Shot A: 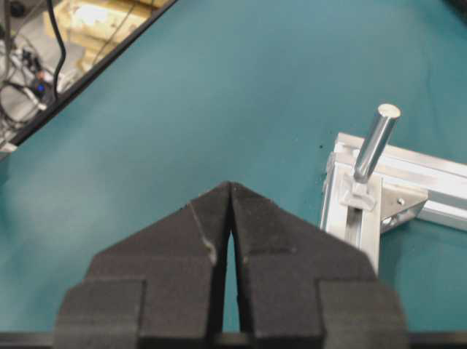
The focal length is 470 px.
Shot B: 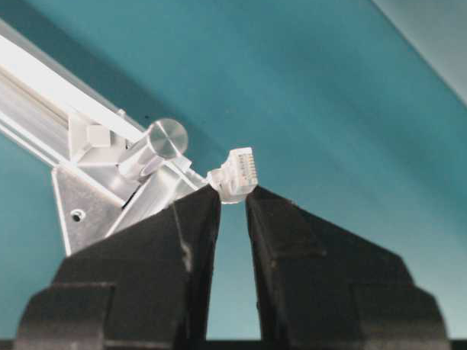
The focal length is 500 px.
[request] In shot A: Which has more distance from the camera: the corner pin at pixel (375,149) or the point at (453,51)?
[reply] the point at (453,51)
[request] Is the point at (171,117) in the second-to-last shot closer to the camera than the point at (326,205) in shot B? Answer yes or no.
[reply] no
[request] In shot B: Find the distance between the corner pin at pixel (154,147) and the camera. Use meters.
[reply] approximately 0.141 m
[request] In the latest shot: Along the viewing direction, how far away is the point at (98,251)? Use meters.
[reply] approximately 0.090 m
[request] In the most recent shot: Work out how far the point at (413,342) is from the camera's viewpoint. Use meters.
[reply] approximately 0.070 m
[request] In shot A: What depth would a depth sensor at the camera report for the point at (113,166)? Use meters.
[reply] approximately 0.312 m
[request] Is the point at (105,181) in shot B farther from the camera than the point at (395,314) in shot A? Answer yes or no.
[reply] yes
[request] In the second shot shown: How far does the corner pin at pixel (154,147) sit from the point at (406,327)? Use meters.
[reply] approximately 0.089 m
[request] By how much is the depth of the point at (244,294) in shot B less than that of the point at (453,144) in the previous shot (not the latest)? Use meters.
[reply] 0.151 m
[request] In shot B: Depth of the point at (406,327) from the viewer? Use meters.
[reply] approximately 0.072 m
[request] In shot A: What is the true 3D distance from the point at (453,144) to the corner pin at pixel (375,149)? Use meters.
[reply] approximately 0.155 m
